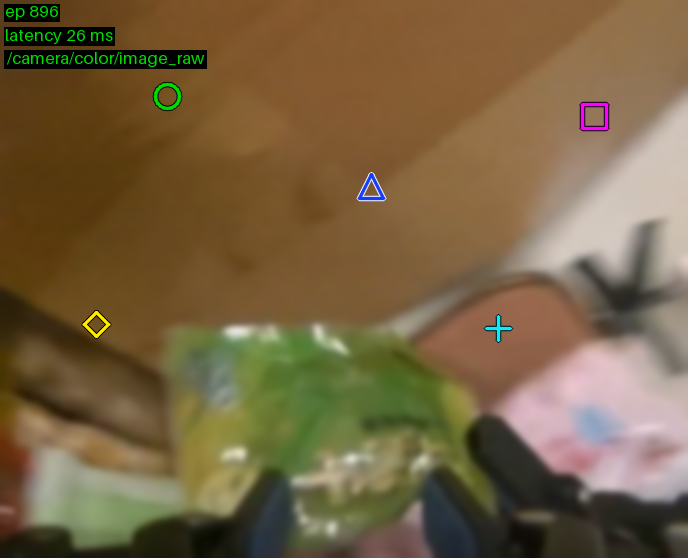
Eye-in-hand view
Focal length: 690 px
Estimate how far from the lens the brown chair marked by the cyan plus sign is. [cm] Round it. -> 43 cm.
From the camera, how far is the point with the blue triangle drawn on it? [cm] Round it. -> 34 cm.
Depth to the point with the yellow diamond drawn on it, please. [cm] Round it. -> 37 cm.
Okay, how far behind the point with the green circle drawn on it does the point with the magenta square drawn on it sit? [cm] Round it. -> 5 cm.
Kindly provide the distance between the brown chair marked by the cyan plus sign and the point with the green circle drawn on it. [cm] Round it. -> 25 cm.
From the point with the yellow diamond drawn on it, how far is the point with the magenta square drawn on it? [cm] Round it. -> 29 cm.
